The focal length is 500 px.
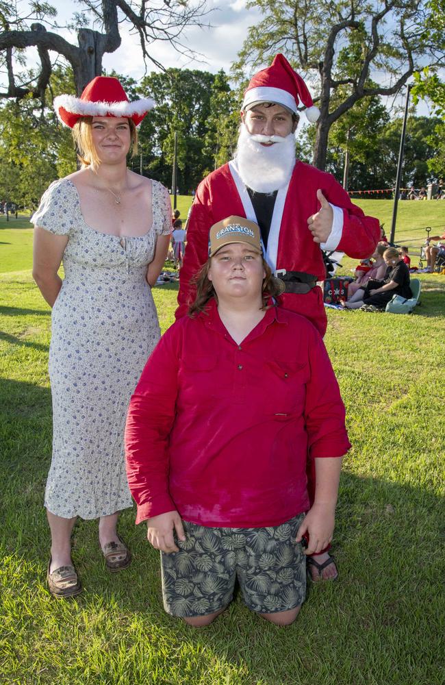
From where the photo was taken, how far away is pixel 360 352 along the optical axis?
20.6 feet

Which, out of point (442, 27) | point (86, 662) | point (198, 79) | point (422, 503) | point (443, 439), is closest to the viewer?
point (86, 662)

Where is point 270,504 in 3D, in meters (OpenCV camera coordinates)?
(0.19, 0.65, 2.01)

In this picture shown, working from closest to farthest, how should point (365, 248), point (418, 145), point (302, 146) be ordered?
1. point (365, 248)
2. point (302, 146)
3. point (418, 145)

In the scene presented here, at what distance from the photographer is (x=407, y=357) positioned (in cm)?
609

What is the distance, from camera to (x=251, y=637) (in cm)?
207

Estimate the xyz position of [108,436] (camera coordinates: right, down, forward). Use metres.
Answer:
(-0.56, 0.46, 2.44)

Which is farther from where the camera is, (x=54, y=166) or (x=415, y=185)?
(x=415, y=185)

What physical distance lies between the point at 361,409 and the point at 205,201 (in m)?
2.76

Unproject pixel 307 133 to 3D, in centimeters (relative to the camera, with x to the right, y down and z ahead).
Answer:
(316, -775, 1845)

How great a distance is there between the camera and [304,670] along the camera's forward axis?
75.3 inches

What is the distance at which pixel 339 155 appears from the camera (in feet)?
152

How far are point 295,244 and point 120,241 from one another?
0.79 metres

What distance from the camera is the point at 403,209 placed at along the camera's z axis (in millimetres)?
37656

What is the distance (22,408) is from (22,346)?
2238mm

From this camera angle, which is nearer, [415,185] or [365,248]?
[365,248]

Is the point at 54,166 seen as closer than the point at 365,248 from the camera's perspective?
No

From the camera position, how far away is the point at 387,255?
9.13 meters

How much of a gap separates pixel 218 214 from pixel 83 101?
76cm

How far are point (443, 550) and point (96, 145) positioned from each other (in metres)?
2.66

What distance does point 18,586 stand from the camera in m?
2.34

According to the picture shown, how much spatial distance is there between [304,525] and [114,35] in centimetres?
837

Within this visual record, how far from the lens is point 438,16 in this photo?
9.06 meters
